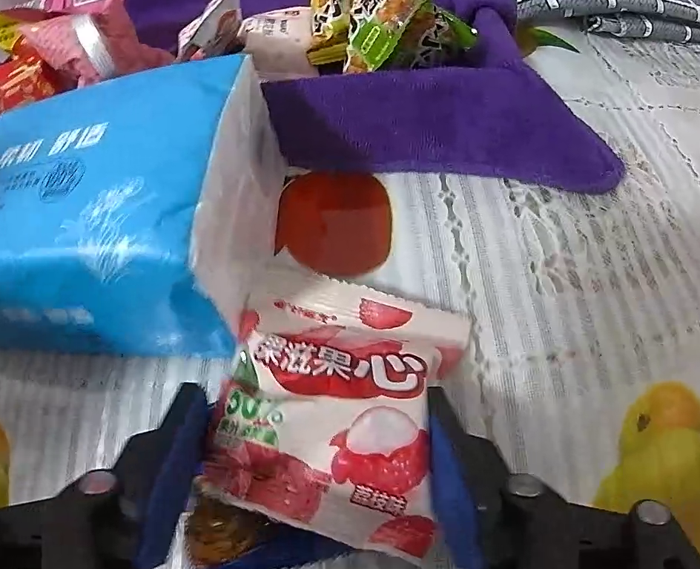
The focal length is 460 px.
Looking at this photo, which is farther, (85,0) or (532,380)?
(85,0)

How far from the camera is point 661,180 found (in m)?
0.162

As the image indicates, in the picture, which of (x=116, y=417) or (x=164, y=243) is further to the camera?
(x=116, y=417)

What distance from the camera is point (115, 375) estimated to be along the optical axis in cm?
14.0

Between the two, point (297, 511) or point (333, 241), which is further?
point (333, 241)

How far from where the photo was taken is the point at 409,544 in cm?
9.0

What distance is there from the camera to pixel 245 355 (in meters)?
0.116

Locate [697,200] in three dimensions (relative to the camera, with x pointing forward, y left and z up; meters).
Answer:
(0.154, -0.152, 0.035)

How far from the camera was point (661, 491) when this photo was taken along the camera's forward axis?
4.04 inches

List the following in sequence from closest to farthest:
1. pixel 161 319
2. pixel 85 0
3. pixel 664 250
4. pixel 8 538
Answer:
pixel 8 538 → pixel 161 319 → pixel 664 250 → pixel 85 0

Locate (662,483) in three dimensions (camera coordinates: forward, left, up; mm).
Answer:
(104, -95, -59)

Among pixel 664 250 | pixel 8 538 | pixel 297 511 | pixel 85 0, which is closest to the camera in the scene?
pixel 8 538

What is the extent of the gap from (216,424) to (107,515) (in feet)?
0.134

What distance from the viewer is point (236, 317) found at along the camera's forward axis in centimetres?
12.7

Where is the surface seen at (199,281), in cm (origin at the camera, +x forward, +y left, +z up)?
(10.4, 3.6, 0.1)

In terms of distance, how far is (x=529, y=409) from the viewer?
123mm

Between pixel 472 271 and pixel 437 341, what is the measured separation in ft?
0.105

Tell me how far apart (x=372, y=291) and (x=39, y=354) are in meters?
0.130

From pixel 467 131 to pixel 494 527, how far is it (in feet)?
0.441

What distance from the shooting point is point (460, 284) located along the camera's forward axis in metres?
0.147

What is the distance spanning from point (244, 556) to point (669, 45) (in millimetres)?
360

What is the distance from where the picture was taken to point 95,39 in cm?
16.8

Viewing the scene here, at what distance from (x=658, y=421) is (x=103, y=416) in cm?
18.0
